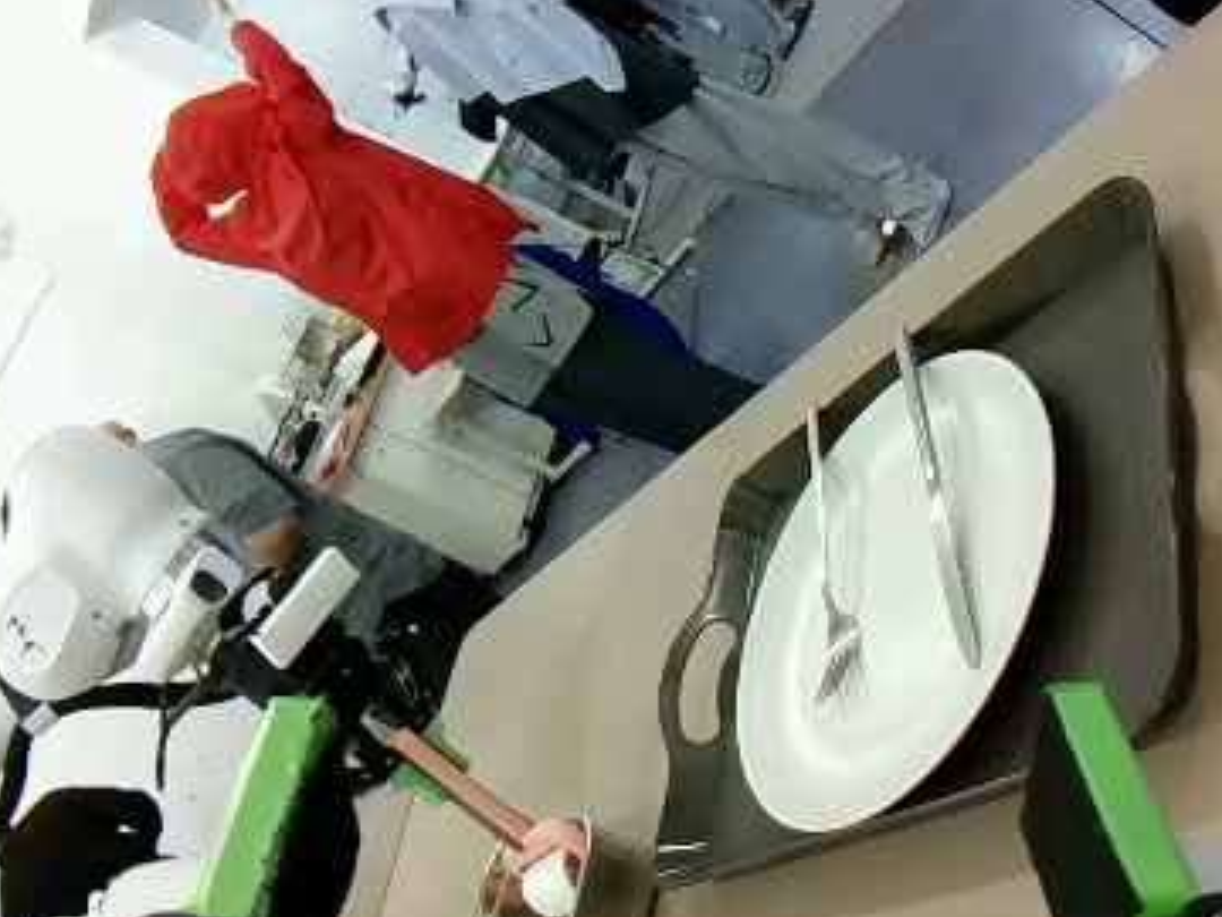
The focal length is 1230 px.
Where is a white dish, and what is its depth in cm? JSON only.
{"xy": [823, 762], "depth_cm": 58.8}
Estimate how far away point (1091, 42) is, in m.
2.54
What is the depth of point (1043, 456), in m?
0.54
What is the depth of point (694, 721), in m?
0.78
